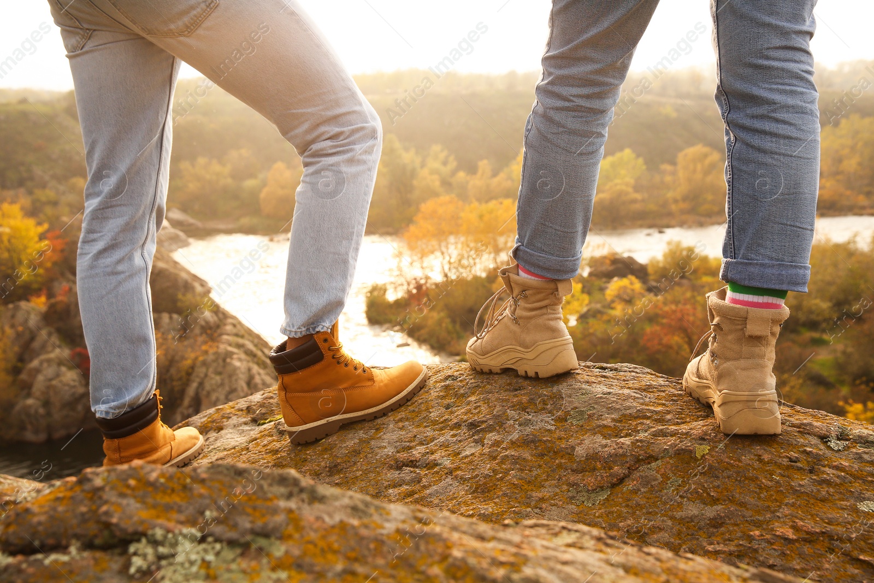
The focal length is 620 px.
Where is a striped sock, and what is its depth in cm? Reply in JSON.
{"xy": [755, 296], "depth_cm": 112.6}
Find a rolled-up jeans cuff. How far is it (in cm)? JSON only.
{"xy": [767, 275], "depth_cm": 109.2}
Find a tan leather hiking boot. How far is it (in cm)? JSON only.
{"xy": [336, 387], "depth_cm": 137.7}
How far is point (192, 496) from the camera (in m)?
0.77
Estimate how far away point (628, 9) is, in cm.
114.3
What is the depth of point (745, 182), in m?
1.10
